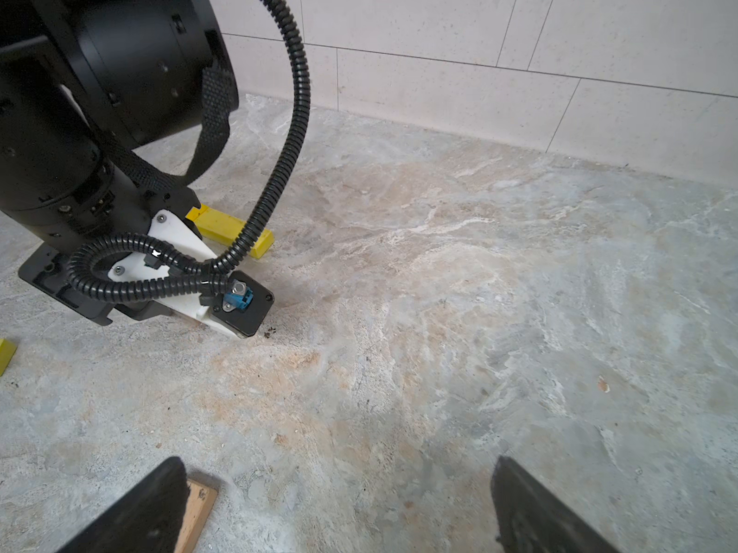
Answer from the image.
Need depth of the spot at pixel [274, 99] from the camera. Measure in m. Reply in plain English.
The camera sees the spot at pixel [274, 99] at a depth of 0.564 m.

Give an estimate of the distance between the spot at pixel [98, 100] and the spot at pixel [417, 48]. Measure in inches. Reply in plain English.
The straight-line distance between the spot at pixel [98, 100] and the spot at pixel [417, 48] is 16.9 in.

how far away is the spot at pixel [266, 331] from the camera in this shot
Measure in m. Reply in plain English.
Along the camera's viewing axis, the spot at pixel [266, 331] is 0.264 m out.

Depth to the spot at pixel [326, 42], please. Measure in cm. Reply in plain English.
Measured from the camera, the spot at pixel [326, 42] is 48.6 cm away.

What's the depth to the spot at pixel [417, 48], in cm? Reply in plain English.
The camera is separated from the spot at pixel [417, 48] by 44.8 cm.

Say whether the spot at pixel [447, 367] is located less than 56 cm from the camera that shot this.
Yes.

